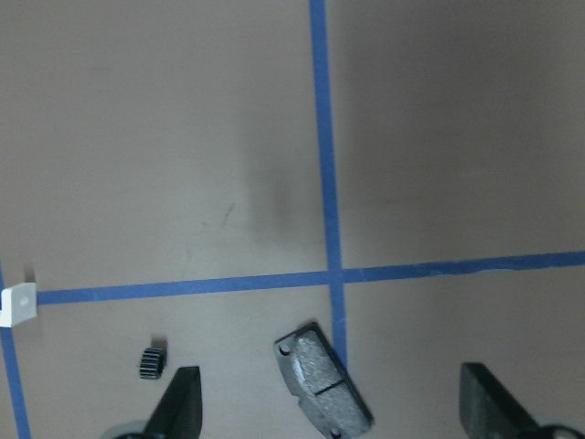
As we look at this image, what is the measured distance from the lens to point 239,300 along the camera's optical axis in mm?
313

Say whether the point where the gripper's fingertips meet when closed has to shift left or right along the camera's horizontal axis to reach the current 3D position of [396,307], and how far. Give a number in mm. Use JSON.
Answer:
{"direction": "right", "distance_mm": 61}

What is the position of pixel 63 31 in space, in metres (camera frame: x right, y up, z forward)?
(-0.158, 0.127, 0.285)

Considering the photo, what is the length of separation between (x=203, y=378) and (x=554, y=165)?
0.977ft

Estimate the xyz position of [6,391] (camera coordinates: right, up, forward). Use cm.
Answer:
(-22.5, -13.4, 32.6)

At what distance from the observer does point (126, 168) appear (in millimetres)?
301

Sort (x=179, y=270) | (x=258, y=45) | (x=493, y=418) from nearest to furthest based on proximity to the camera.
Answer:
1. (x=493, y=418)
2. (x=258, y=45)
3. (x=179, y=270)

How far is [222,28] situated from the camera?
0.28 m

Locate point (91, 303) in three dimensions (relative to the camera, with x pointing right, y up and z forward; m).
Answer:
(-0.153, -0.063, 0.317)

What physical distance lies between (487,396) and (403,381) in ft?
0.69

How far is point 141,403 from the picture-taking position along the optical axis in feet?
1.08

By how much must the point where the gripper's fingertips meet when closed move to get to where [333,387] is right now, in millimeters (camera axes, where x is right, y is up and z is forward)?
(16, -69, 160)

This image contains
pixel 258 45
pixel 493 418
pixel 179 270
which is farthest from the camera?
pixel 179 270

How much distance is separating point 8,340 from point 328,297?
245 millimetres

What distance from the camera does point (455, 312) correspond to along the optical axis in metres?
0.31

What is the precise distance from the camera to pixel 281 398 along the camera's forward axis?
1.065ft

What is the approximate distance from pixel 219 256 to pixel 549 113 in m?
0.25

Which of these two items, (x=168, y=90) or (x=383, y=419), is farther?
(x=383, y=419)

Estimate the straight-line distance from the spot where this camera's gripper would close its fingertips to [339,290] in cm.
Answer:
14.9

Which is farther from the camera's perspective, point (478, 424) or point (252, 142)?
point (252, 142)

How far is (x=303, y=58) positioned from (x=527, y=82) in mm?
151

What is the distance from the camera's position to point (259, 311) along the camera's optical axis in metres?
0.31

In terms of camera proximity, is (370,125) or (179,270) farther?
(179,270)

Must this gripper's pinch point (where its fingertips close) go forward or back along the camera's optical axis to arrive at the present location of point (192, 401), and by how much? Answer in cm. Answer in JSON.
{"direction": "back", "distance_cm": 2.7}

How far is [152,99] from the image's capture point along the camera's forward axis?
0.959 feet

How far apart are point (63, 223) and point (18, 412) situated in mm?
159

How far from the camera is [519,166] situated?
0.957 feet
